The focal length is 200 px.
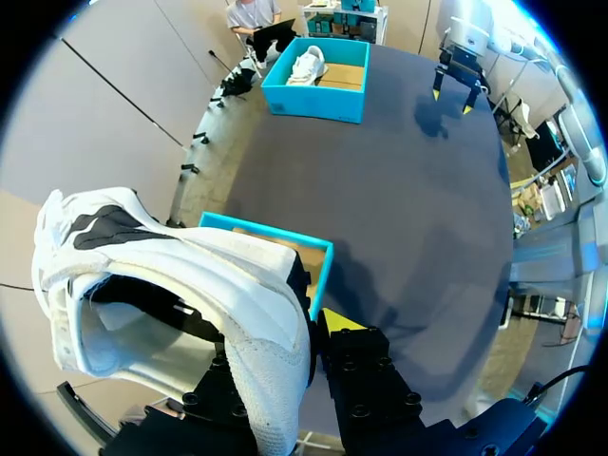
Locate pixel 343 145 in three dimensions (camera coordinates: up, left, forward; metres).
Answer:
(0.258, -0.122, 0.551)

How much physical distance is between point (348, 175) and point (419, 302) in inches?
15.70

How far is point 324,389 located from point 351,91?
81.7 cm

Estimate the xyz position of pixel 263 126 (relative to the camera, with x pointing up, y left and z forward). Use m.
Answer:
(0.359, 0.132, 0.608)

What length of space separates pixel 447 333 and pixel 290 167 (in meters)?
0.675

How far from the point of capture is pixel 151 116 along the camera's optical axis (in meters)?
0.961

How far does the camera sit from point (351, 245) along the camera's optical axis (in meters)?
0.499

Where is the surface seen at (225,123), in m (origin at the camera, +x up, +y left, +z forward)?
(1.052, 0.739, 1.624)

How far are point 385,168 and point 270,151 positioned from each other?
349 millimetres

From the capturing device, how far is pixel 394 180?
50.9 cm

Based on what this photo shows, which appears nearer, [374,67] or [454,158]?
[454,158]

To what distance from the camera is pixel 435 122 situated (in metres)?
0.521

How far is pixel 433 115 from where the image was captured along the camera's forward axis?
52.6 centimetres

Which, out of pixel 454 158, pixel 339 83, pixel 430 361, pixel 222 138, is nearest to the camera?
pixel 430 361

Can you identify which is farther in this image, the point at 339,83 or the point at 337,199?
the point at 339,83

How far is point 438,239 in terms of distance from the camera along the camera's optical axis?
0.462m

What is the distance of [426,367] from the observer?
399mm

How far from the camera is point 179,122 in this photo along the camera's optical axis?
1.268 m

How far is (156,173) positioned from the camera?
3.911 feet

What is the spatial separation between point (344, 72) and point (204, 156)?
1.437 metres

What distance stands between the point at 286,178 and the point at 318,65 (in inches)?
17.96

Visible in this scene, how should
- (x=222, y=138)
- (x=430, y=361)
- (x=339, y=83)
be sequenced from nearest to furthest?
1. (x=430, y=361)
2. (x=339, y=83)
3. (x=222, y=138)

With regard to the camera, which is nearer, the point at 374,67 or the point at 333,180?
the point at 333,180
